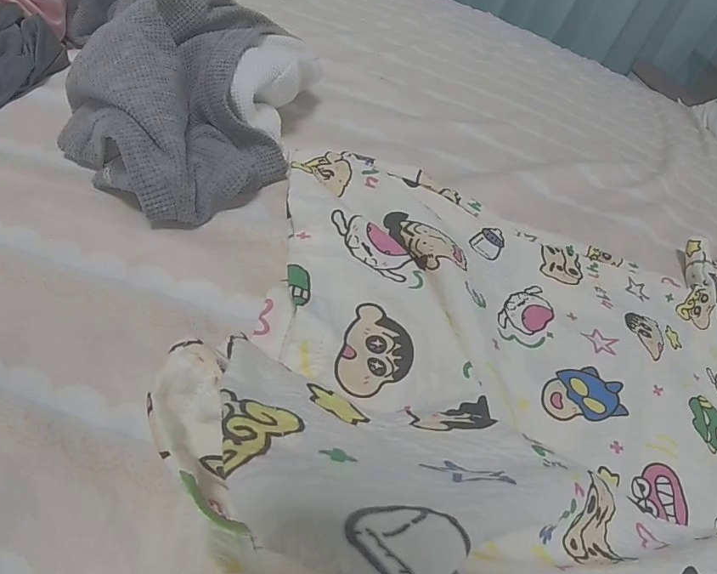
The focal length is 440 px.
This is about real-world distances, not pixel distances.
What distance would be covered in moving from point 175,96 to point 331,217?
0.12 metres

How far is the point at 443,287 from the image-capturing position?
9.83 inches

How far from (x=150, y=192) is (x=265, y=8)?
496 millimetres

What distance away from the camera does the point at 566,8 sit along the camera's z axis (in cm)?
123.7

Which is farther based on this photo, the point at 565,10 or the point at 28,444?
the point at 565,10

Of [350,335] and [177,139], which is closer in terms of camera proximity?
[350,335]

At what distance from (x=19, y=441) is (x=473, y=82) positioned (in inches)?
24.80

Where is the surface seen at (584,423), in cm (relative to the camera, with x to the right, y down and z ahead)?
(12.9, 7.7, 22.5)

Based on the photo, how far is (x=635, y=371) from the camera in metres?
0.25

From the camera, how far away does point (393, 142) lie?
15.44 inches

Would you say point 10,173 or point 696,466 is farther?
point 10,173

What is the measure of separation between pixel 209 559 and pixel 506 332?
7.96 inches

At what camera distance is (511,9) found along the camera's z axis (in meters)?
1.27

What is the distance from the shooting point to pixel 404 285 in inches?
9.50

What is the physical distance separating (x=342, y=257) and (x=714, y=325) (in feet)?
1.16

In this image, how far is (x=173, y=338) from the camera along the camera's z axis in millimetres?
211

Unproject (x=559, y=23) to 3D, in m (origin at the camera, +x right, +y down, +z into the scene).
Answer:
(0.648, -0.902, 1.280)

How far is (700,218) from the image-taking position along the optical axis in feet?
1.64

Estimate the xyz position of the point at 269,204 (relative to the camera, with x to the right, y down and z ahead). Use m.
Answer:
(-0.059, -0.055, 0.292)

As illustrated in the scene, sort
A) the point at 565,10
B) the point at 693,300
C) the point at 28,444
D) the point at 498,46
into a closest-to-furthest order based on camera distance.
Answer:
the point at 28,444
the point at 693,300
the point at 498,46
the point at 565,10

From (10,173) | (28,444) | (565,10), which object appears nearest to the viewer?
(28,444)

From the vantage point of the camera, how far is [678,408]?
245mm

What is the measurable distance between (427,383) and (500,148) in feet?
1.09
